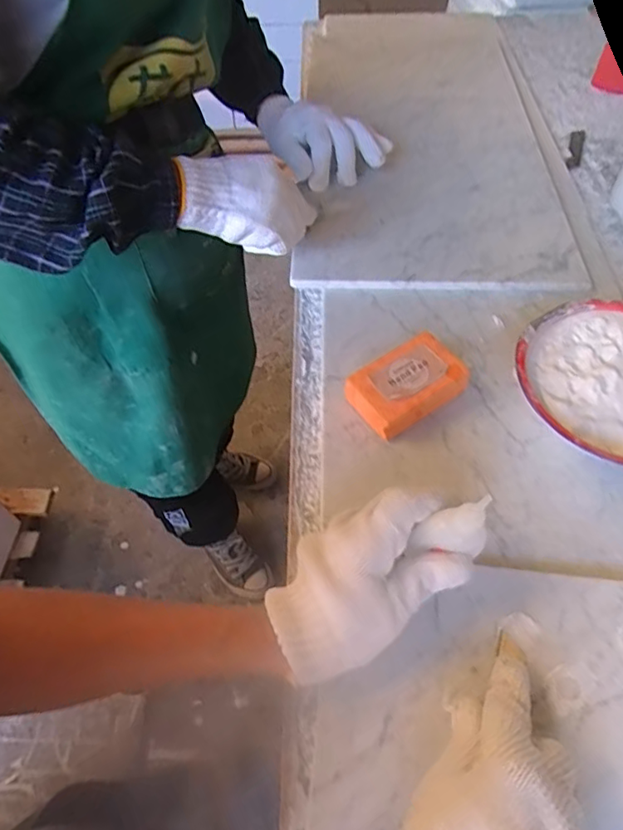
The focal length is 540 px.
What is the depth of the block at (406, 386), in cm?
46.3
